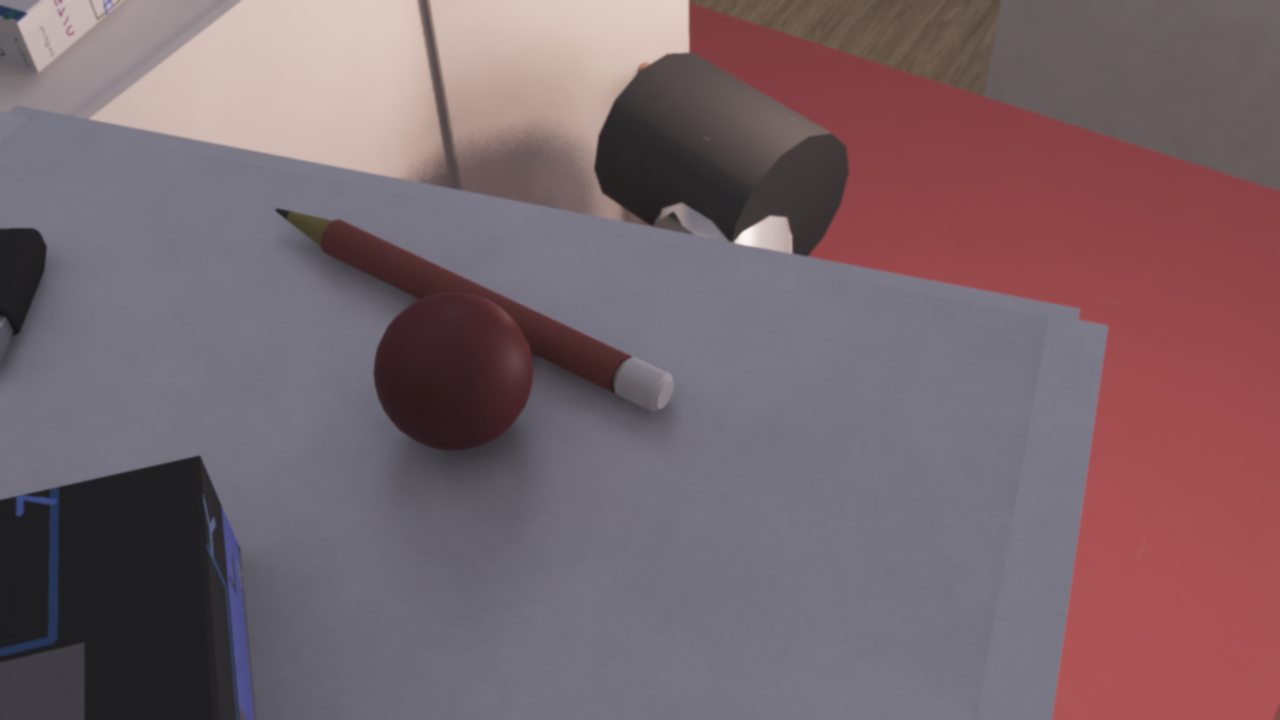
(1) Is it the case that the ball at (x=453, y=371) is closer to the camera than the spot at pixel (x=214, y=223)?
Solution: Yes
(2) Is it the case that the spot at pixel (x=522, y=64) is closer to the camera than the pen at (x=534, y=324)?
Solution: No
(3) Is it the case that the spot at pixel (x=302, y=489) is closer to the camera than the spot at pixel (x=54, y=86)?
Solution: Yes
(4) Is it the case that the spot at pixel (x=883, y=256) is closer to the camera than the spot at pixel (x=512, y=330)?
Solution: No
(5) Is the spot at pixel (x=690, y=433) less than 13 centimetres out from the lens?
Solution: No
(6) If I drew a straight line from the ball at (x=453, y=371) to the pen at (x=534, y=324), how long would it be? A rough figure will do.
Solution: The distance of the ball at (x=453, y=371) from the pen at (x=534, y=324) is about 3 centimetres.
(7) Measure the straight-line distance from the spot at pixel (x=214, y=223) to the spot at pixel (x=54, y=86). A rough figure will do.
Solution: distance from the spot at pixel (x=214, y=223) to the spot at pixel (x=54, y=86) is roughly 38 centimetres
